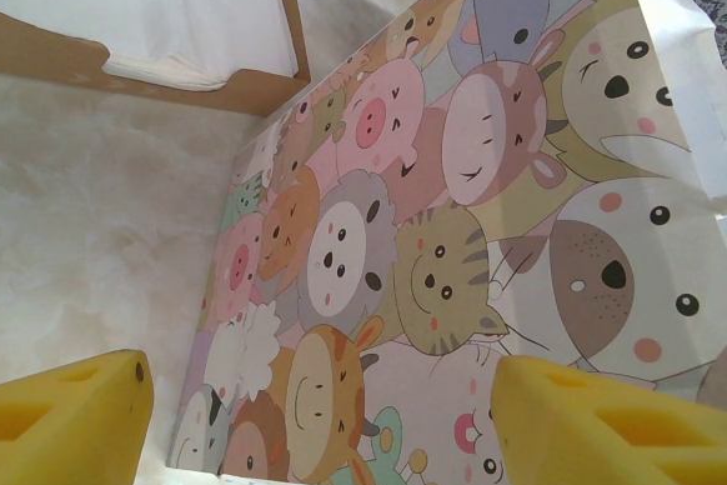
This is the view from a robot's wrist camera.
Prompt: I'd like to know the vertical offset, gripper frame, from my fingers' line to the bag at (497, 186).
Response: 0.3 inches up

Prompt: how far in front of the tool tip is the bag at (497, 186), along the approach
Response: Approximately 2.9 inches

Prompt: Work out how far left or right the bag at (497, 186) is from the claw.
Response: 2.2 inches to the right

